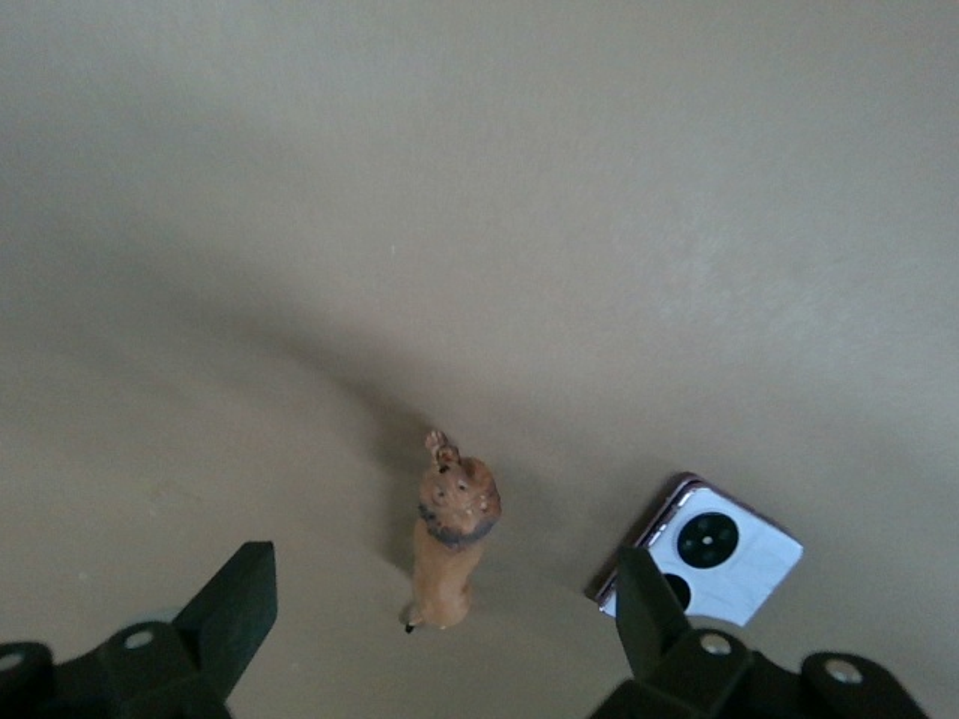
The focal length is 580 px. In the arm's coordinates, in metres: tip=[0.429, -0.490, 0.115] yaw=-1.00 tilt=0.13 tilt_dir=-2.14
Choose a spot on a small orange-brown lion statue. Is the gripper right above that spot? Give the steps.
Small orange-brown lion statue: pixel (448, 531)
Going straight down, the gripper lands at: (448, 507)
Error right in the image ≈ 0.001 m
Error up in the image ≈ -0.010 m
Image right, in the arm's axes = (cos(yaw), sin(yaw)) = (cos(-1.00), sin(-1.00)) = (0.540, -0.841)
Image up, in the arm's axes = (-sin(yaw), cos(yaw)) = (0.841, 0.540)
Move = error right · image right + error up · image up = 0.001 · (0.540, -0.841) + (-0.010) · (0.841, 0.540) = (-0.008, -0.006) m
Goal = tip + move = (0.429, -0.490) + (-0.008, -0.006) = (0.421, -0.496) m
Distance to move = √((-0.008)² + (-0.006)²) = 0.010 m
Lined up (within 0.02 m)? 0.010 < 0.02, so yes
